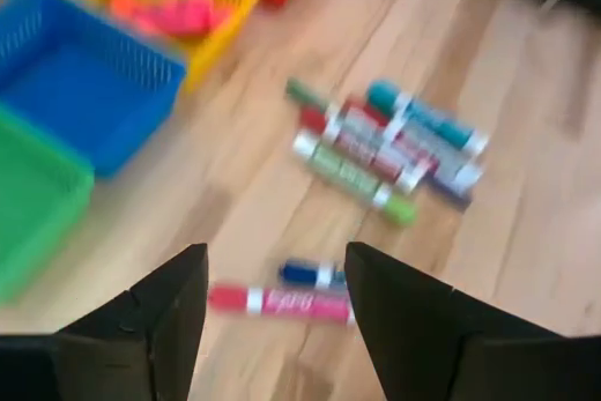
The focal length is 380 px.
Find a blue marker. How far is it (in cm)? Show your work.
Pixel: (388, 99)
Edges: (369, 87), (482, 150)
Apparent size = √((482 − 369)² + (150 − 87)²) = 129 px
Real size ≈ 12.1 cm
Distance from the camera = focal length × real size / apparent size = 380 × 12.1 / 129 = 35.6 cm
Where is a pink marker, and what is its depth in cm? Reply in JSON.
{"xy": [294, 303], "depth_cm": 26.7}
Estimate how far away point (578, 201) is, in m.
0.356
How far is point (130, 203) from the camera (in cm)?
30.1
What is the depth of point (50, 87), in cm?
33.2
